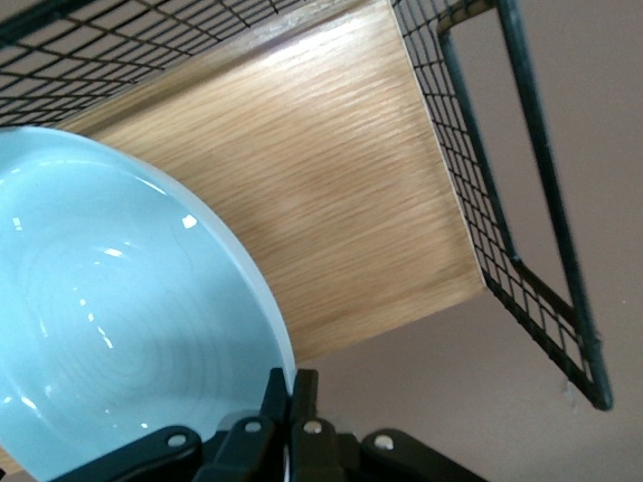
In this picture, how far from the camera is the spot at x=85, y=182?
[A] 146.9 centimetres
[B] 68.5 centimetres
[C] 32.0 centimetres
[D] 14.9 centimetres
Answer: D
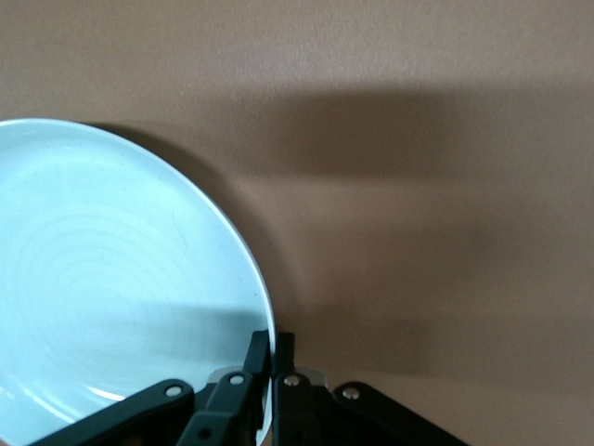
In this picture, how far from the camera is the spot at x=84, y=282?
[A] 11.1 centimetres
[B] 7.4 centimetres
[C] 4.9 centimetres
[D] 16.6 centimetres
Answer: D
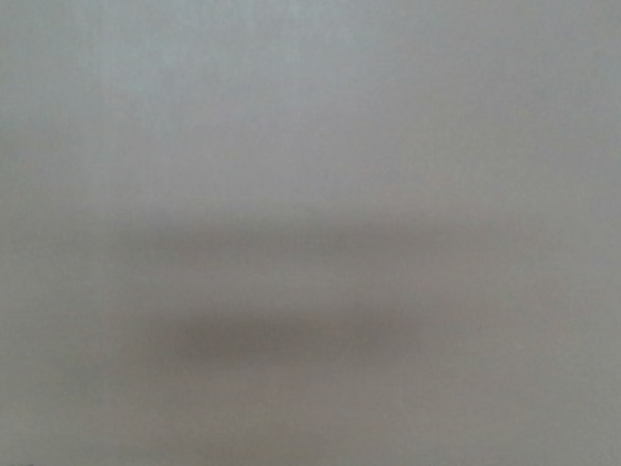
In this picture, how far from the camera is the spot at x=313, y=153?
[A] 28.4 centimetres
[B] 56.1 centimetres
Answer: B
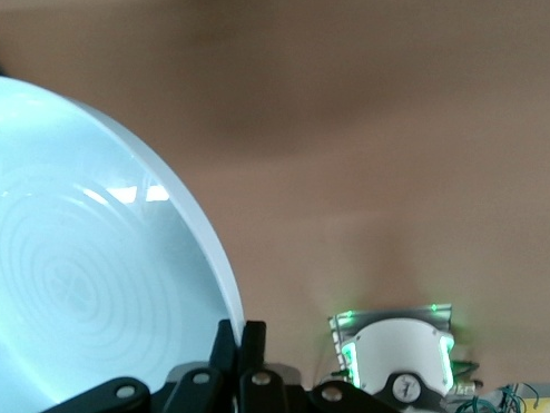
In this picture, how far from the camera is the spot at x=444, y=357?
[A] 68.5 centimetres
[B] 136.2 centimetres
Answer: A
